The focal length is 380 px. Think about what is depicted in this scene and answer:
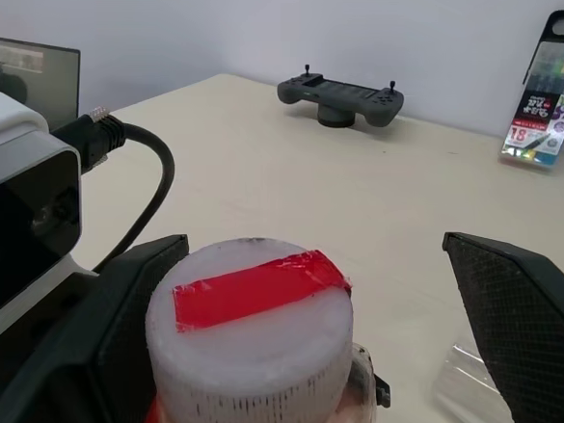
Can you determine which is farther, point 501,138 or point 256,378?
point 501,138

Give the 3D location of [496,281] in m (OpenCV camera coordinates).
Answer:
(0.044, 0.015, 0.078)

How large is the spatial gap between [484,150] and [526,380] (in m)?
0.58

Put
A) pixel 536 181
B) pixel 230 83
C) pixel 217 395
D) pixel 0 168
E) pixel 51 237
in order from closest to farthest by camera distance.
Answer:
pixel 217 395
pixel 0 168
pixel 51 237
pixel 536 181
pixel 230 83

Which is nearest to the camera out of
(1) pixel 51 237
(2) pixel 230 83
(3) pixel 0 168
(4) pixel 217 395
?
(4) pixel 217 395

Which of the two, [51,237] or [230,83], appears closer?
[51,237]

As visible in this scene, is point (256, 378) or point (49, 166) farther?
point (49, 166)

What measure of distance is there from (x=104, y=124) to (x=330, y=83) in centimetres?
58.9

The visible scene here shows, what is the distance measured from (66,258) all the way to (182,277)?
0.234 ft

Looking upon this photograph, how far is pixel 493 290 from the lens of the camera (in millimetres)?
79

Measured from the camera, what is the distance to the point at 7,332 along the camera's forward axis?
10.8cm

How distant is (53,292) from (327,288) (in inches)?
3.81

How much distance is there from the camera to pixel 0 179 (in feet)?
0.28

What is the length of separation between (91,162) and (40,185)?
0.03m

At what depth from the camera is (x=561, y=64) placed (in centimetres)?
49.5

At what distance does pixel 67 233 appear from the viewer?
0.376 ft

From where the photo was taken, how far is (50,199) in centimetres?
10.2

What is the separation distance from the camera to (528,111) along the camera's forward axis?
1.672 ft

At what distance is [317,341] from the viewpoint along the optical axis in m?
0.07

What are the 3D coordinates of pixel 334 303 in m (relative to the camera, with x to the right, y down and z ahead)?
(0.009, 0.016, 0.068)

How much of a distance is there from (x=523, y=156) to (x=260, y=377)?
571 millimetres

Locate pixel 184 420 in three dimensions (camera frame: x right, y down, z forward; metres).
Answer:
(-0.017, 0.036, 0.064)

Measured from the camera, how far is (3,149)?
0.09 m
